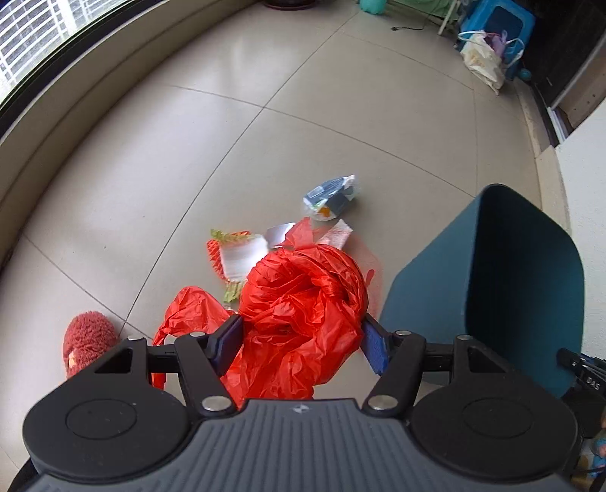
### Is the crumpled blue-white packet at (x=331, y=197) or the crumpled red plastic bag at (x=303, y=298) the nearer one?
the crumpled red plastic bag

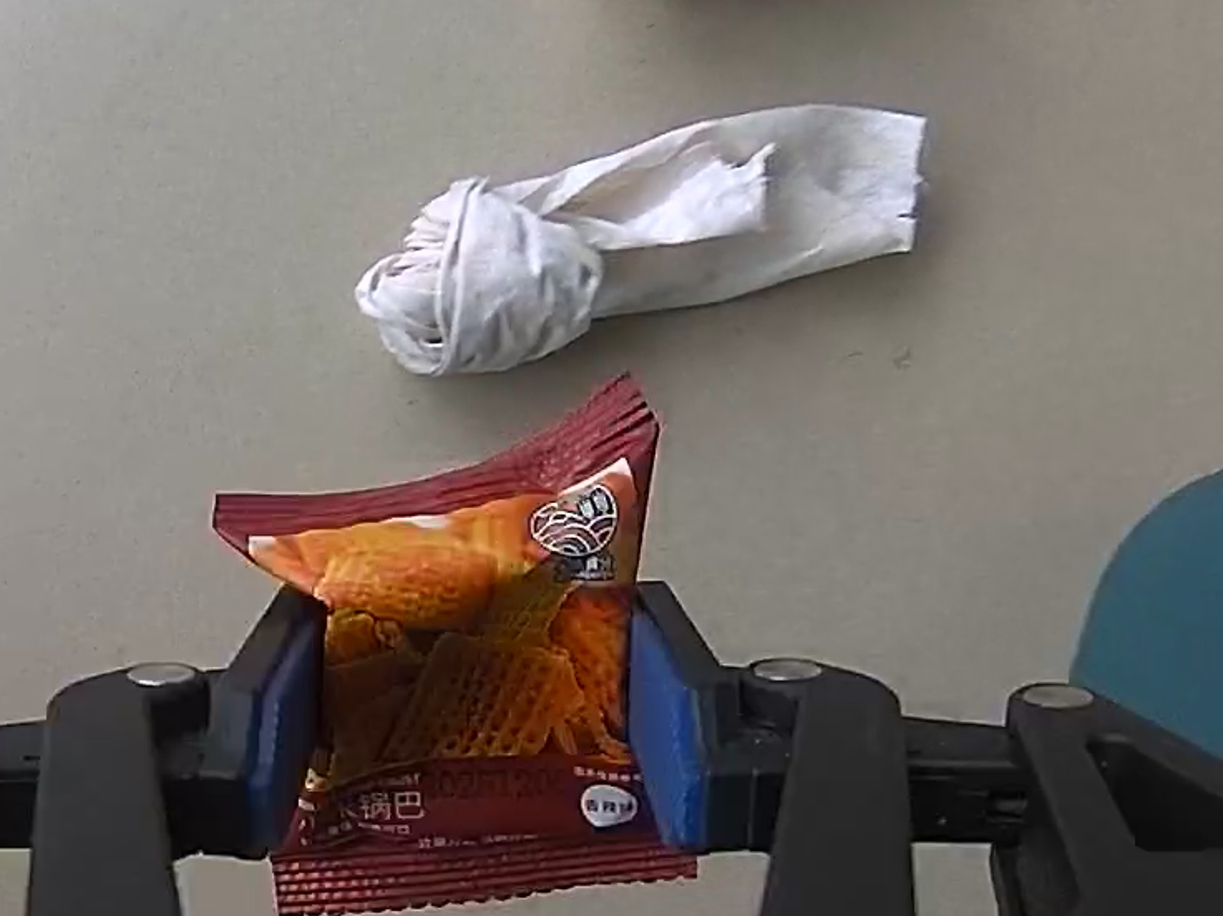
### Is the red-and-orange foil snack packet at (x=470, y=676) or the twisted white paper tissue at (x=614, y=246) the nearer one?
the red-and-orange foil snack packet

